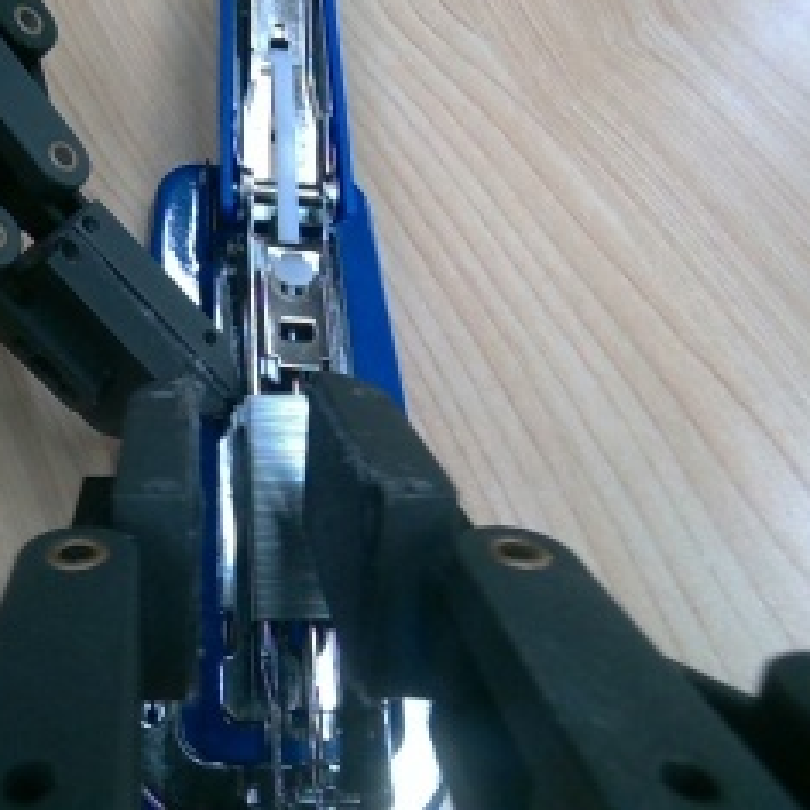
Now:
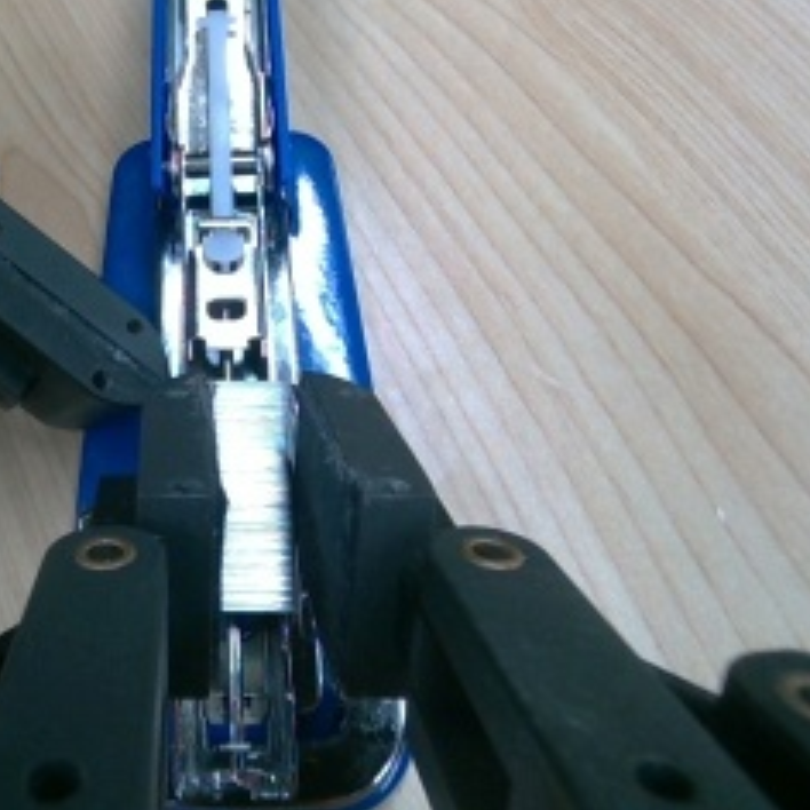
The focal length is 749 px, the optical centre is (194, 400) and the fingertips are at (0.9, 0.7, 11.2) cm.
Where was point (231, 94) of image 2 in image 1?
[296, 129]
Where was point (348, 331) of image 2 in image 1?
[388, 364]
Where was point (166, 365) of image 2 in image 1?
[236, 378]
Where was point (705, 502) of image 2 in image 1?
[693, 549]
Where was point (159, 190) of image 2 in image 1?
[227, 210]
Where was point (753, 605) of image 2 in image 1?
[737, 646]
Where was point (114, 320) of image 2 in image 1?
[193, 329]
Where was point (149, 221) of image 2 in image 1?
[203, 241]
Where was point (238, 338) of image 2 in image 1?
[308, 360]
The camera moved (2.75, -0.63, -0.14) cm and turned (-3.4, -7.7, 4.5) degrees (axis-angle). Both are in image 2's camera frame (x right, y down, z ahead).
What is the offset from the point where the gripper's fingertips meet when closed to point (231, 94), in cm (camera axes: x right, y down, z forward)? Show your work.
Same point in image 1: (296, 129)
Lens distortion: small
Corrected for the turn = (296, 129) rotated by (3.4, 7.7, -4.5) degrees = (380, 58)
Disparity in x = 380 − 231 = 149 px
Pixels from centre = 380 − 194 = 186 px
Depth = (focal length × move right − pixels from centre × move ahead) ÷ disparity = (749 × 2.75 − 186 × (-0.14)) ÷ 149 = (2059.75 − (-26.04)) ÷ 149 = 2085.79 ÷ 149 = 14.0 cm
Right of the camera = (x − centre x) × depth ÷ focal length = (231 − 194) × 14.0 ÷ 749 = 0.7 cm
Down from the camera = (y − centre y) × depth ÷ focal length = (94 − 400) × 14.0 ÷ 749 = -5.7 cm
From the fingertips = (right, down, depth) − fingertips = (0.7, -5.7, 14.0) − (0.9, 0.7, 11.2) = (-0.2, -6.4, 2.8) cm
Between the fingers? no
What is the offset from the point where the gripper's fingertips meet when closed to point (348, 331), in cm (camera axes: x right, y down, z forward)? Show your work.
Same point in image 1: (388, 364)
Lens distortion: small
Corrected for the turn = (388, 364) rotated by (3.4, 7.7, -4.5) degrees = (496, 297)
Disparity in x = 496 − 348 = 148 px
Pixels from centre = 496 − 194 = 302 px
Depth = (focal length × move right − pixels from centre × move ahead) ÷ disparity = (749 × 2.75 − 302 × (-0.14)) ÷ 148 = (2059.75 − (-42.28)) ÷ 148 = 2102.03 ÷ 148 = 14.2 cm
Right of the camera = (x − centre x) × depth ÷ focal length = (348 − 194) × 14.2 ÷ 749 = 2.9 cm
Down from the camera = (y − centre y) × depth ÷ focal length = (331 − 400) × 14.2 ÷ 749 = -1.3 cm
From the fingertips = (right, down, depth) − fingertips = (2.9, -1.3, 14.2) − (0.9, 0.7, 11.2) = (2.0, -2.0, 3.0) cm
Between the fingers? no
